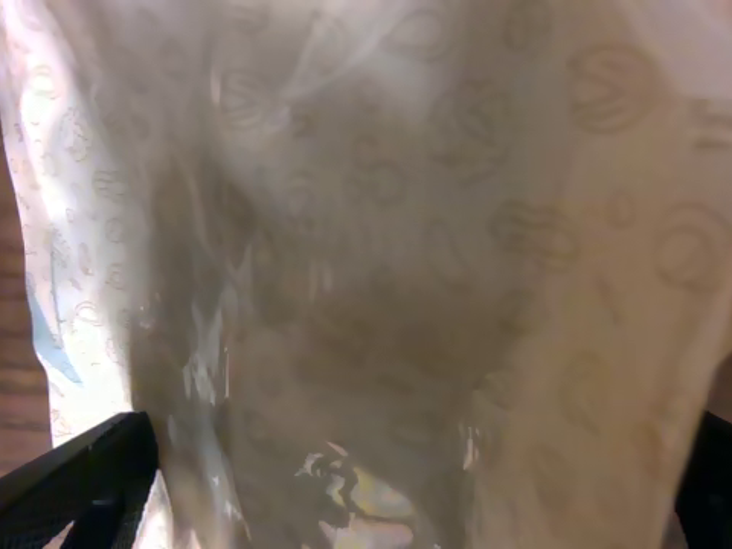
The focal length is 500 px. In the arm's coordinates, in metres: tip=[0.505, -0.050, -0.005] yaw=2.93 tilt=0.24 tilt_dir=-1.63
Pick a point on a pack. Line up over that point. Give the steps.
Pack: pixel (430, 260)
Where the gripper would land: (409, 454)
Error right in the picture ~ 0.003 m
Error up in the picture ~ 0.038 m
Picture right, in the arm's axes = (cos(yaw), sin(yaw)) = (cos(2.93), sin(2.93)) = (-0.978, 0.210)
Picture up, in the arm's axes = (-sin(yaw), cos(yaw)) = (-0.210, -0.978)
Move = error right * picture right + error up * picture up = 0.003 * (-0.978, 0.210) + 0.038 * (-0.210, -0.978) = (-0.011, -0.037) m
New position = tip + move = (0.505, -0.050) + (-0.011, -0.037) = (0.494, -0.087) m
Distance to move = sqrt((-0.011)**2 + (-0.037)**2) = 0.039 m
Lined up before the move (within 0.02 m)? 0.039 >= 0.02, so no
